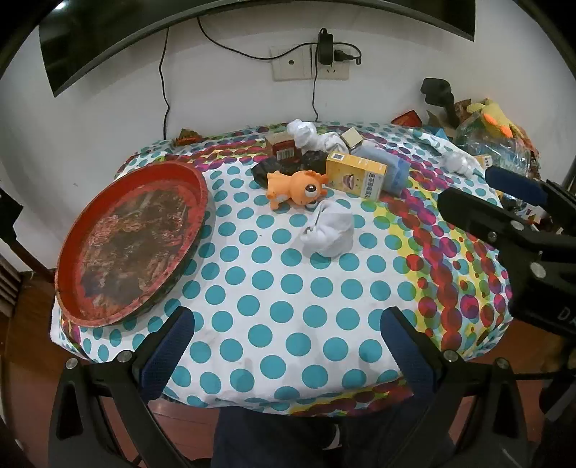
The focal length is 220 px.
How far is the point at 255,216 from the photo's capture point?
30.5cm

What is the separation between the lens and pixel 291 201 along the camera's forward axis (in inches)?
12.58

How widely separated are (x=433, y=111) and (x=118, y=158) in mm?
910

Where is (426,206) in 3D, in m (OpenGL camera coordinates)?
(0.220, 0.061, -0.298)

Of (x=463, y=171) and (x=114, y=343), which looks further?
(x=463, y=171)

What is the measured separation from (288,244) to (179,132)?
43.7 centimetres

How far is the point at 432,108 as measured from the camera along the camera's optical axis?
1.403 ft

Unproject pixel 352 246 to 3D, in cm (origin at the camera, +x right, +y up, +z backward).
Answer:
(8.0, -0.2, -26.7)

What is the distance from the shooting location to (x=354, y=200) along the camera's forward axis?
0.313 metres

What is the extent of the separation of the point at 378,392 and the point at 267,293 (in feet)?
0.561

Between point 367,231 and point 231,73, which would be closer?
point 367,231

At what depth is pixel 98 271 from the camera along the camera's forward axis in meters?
0.264

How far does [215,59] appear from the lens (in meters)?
0.331

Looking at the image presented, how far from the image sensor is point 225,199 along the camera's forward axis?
0.328 meters

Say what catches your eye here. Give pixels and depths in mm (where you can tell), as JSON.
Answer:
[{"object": "balled white sock", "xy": [329, 230], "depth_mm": 233}, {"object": "round red tray", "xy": [90, 230]}, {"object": "dark red box", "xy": [283, 146], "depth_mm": 349}, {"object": "knotted white sock", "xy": [306, 135], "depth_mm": 318}, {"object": "orange toy animal", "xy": [295, 189], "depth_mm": 276}, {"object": "grey-blue cloth roll", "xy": [391, 169], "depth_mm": 291}]

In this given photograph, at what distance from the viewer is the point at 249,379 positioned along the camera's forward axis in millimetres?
184

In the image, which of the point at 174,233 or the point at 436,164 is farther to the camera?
the point at 436,164

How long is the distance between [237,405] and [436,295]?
0.829 ft
